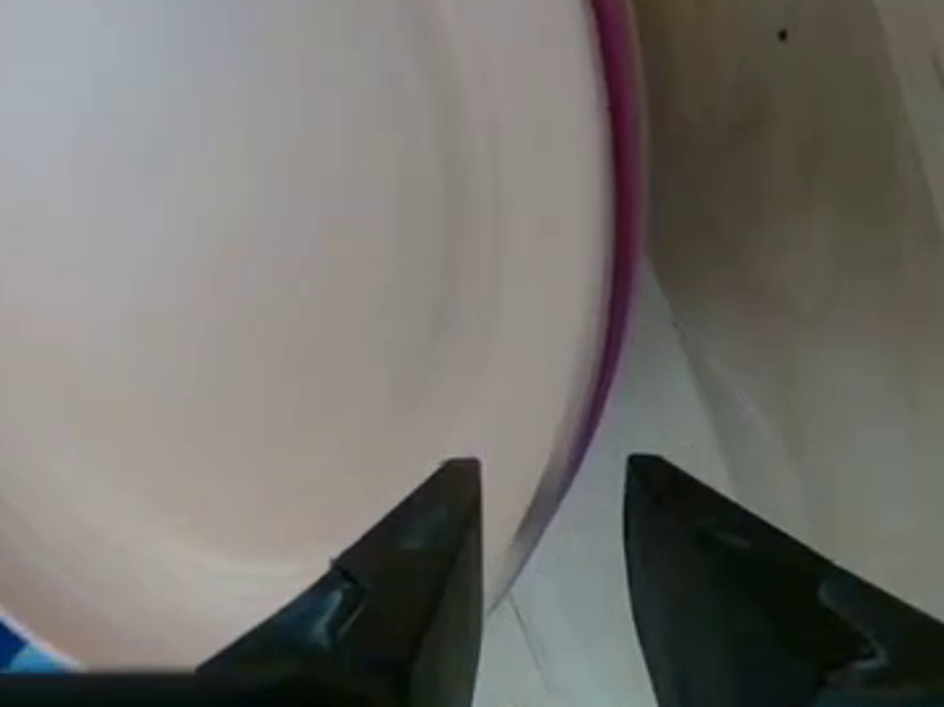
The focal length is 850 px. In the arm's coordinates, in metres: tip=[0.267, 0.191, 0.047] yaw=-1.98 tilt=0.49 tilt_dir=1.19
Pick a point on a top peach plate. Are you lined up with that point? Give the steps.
Top peach plate: pixel (149, 248)
Going straight down, the gripper lands at: (673, 370)
Offset right in the picture ≈ -0.101 m
Offset up in the picture ≈ 0.014 m
Picture right, in the arm's axes = (cos(yaw), sin(yaw)) = (cos(-1.98), sin(-1.98)) = (-0.398, -0.917)
Picture up, in the arm's axes = (-sin(yaw), cos(yaw)) = (0.917, -0.398)
Move = offset right · picture right + offset up · picture up = -0.101 · (-0.398, -0.917) + 0.014 · (0.917, -0.398) = (0.053, 0.087) m
New position = tip + move = (0.267, 0.191) + (0.053, 0.087) = (0.320, 0.278) m
Distance to move = √(0.053² + 0.087²) = 0.102 m
Lined up (within 0.02 m)? 0.102 ≥ 0.02, so no
